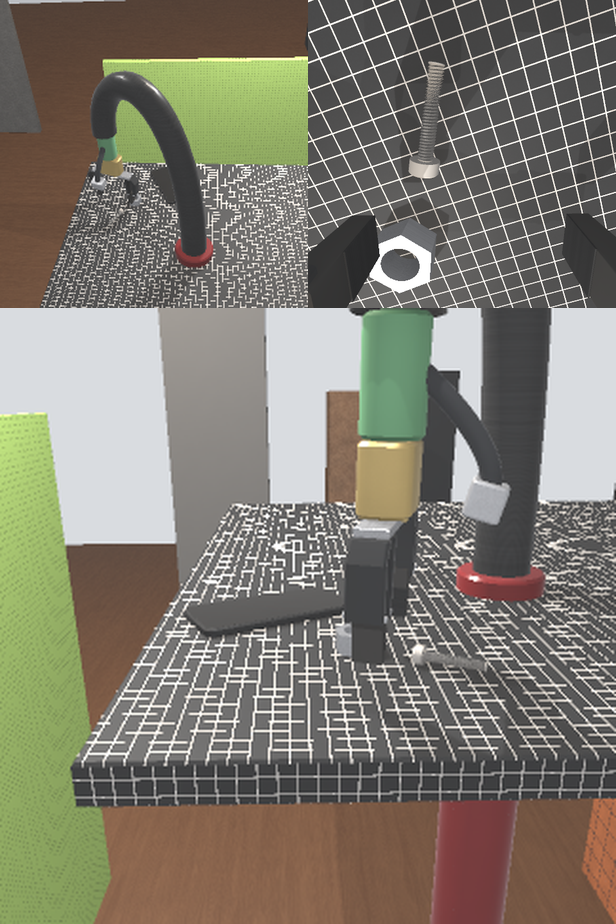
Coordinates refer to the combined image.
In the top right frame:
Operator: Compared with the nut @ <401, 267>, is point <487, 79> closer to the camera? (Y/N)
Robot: Y
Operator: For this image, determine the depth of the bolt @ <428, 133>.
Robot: Depth: 10.8 centimetres.
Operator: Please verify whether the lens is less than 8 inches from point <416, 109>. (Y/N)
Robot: Y
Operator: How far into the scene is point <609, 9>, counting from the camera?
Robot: Approximately 9.8 centimetres.
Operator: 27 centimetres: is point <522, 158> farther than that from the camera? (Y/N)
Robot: N
